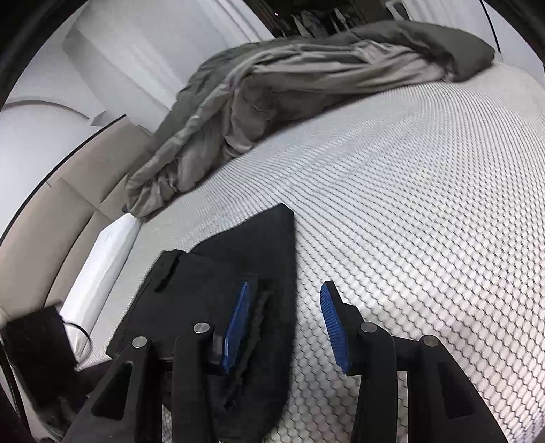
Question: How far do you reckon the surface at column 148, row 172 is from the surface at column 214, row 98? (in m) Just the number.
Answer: 0.409

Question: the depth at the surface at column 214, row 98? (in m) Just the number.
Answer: 0.577

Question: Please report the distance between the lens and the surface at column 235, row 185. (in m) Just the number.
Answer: 0.590

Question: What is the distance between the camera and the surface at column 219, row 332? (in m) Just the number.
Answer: 0.075

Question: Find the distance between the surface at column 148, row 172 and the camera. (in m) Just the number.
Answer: 0.751

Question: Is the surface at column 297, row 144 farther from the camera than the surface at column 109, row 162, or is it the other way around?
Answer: surface at column 109, row 162

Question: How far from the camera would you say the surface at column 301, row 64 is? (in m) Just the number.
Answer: 0.483

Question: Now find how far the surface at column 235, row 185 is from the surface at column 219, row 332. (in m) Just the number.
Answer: 0.541

